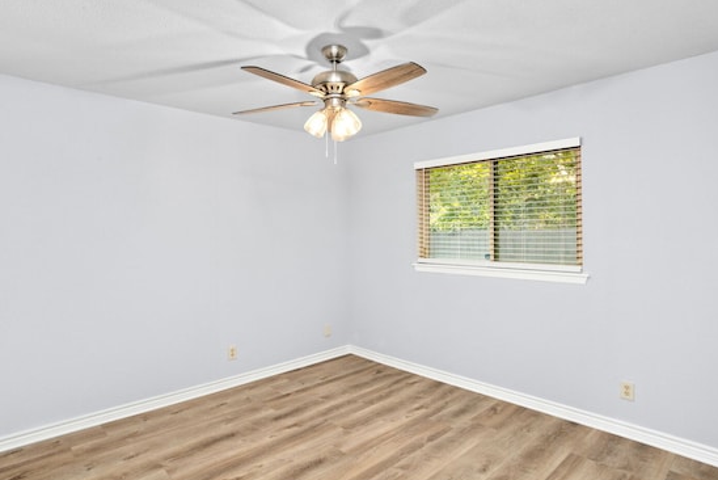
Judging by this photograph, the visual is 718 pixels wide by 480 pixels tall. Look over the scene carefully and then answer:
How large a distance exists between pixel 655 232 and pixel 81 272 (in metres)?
3.78

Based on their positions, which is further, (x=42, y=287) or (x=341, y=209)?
(x=341, y=209)

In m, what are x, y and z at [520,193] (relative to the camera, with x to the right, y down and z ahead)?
(1.27, -0.37, 3.41)

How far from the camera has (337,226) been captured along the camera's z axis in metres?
4.61

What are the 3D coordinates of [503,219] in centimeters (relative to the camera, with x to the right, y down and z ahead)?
(118, -17, 354)

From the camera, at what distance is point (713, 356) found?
252cm

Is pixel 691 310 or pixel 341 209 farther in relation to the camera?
pixel 341 209

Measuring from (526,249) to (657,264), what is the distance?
2.92 feet

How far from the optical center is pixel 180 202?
3.48 m

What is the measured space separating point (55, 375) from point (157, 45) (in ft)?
7.37

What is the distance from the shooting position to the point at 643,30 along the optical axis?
2193 mm

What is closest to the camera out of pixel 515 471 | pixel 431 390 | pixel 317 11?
pixel 317 11

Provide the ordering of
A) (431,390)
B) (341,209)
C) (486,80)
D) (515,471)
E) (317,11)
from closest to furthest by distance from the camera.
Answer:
(317,11), (515,471), (486,80), (431,390), (341,209)

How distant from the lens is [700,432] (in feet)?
8.41

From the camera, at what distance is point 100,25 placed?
2.07m

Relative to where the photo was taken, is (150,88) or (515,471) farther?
(150,88)

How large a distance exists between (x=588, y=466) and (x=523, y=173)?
201 cm

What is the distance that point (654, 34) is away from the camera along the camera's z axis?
2.23 meters

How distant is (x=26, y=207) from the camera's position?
2.78 metres

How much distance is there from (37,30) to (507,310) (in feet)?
11.3

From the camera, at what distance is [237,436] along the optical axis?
2.89 m

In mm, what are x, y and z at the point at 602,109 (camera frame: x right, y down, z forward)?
(1625, -873, 2897)

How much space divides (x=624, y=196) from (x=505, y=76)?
3.58 feet
